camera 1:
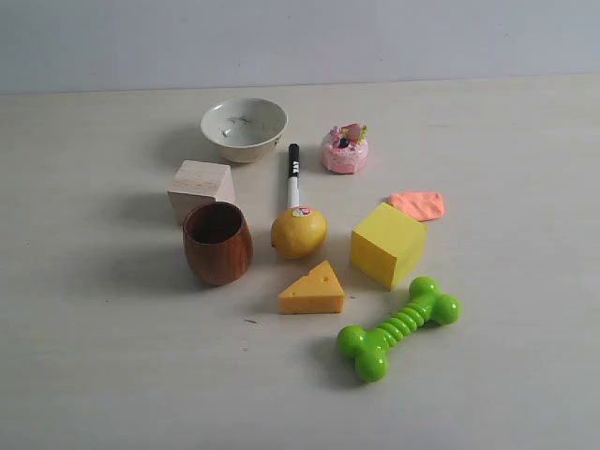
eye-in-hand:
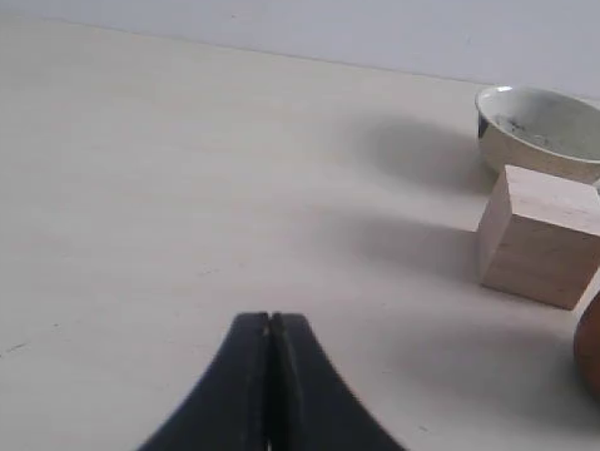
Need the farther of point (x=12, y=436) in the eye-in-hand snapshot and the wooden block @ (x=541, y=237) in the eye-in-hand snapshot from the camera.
wooden block @ (x=541, y=237) in the eye-in-hand snapshot

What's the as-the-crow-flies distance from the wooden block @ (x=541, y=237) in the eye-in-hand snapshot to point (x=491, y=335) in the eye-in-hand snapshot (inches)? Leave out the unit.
2.6

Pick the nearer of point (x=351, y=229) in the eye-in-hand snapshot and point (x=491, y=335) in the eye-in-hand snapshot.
point (x=491, y=335) in the eye-in-hand snapshot

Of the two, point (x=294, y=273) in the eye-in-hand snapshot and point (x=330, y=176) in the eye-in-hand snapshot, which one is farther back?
point (x=330, y=176) in the eye-in-hand snapshot

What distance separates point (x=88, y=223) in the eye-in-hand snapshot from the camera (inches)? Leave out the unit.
15.8

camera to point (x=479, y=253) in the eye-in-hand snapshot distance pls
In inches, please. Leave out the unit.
17.0

